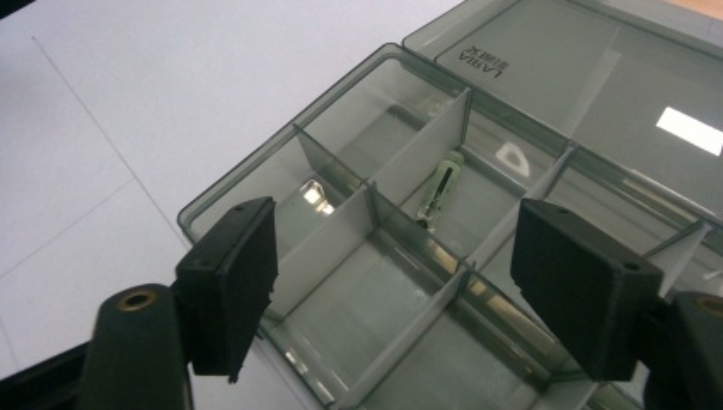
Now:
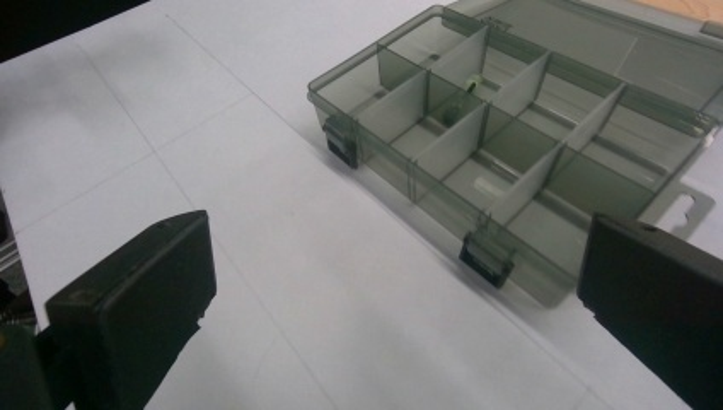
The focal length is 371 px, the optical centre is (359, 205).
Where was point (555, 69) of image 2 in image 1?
[581, 169]
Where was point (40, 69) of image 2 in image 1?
out of view
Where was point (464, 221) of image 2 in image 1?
out of view
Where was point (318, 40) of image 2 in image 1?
[231, 79]
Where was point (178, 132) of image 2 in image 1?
[25, 249]
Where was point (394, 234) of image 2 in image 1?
out of view
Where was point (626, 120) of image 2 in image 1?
[701, 262]
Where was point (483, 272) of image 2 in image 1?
out of view
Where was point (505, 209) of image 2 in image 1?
out of view
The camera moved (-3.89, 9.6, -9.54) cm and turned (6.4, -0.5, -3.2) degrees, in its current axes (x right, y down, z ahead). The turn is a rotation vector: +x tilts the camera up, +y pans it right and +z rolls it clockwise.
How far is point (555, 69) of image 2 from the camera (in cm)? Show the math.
In image 1: (581, 169)
Lens distortion: small
With the camera's turn undone = (581, 169) rotated by (-6.4, 0.5, 3.2) degrees = (585, 223)
Parallax in y = 223 - 69 = 154 px
Pixels from centre = 223 - 205 = 18 px
Depth = (focal length × move down - pixels from centre × move ahead) / parallax = (371 × 9.6 - 18 × (-9.54)) / 154 = (3561.6 - (-171.72)) / 154 = 3733.32 / 154 = 24.2 cm
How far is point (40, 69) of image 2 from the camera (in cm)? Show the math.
In image 1: out of view, so can't triangulate
Depth ≈ 37.4 cm
